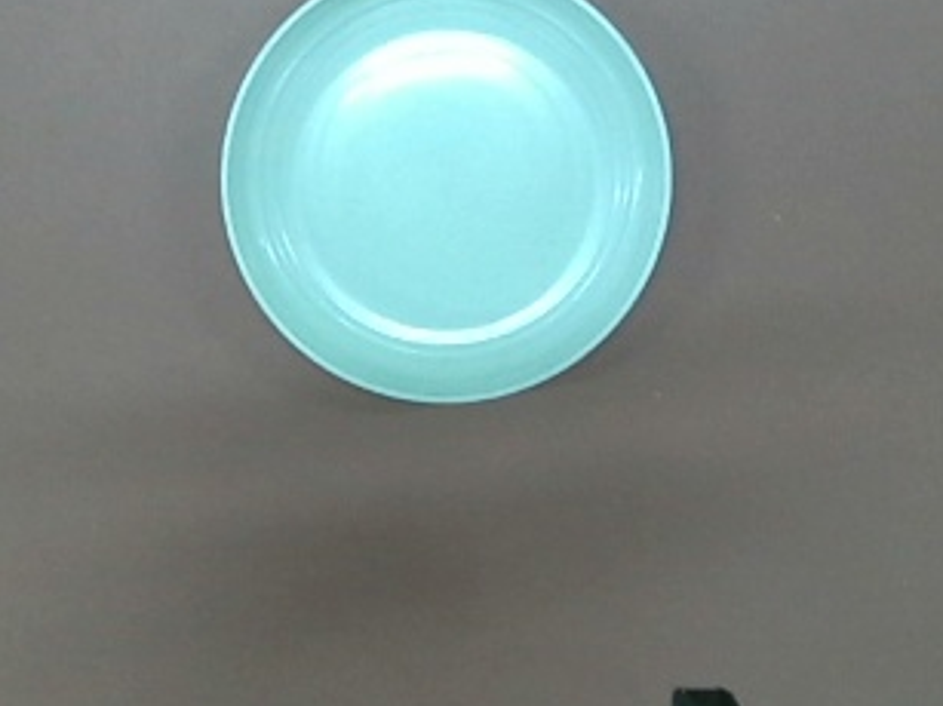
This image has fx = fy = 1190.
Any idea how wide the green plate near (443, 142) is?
19.6 centimetres, roughly.

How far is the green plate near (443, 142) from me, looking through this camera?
It's about 53.7 centimetres away.

